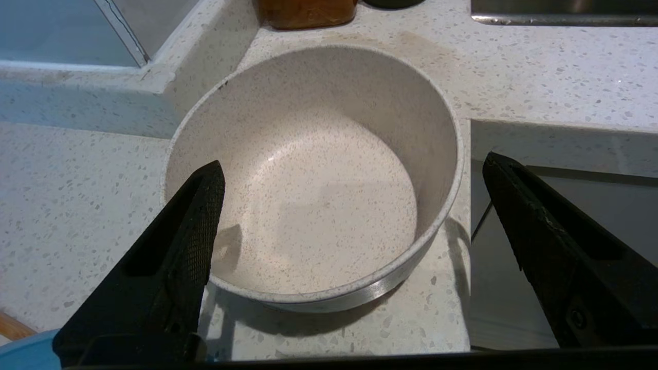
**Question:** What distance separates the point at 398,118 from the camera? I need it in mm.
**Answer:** 168mm.

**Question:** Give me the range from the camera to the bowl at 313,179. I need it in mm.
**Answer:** 182mm.

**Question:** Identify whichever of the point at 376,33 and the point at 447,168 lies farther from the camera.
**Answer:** The point at 376,33.

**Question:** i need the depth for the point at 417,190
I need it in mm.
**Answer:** 168mm.

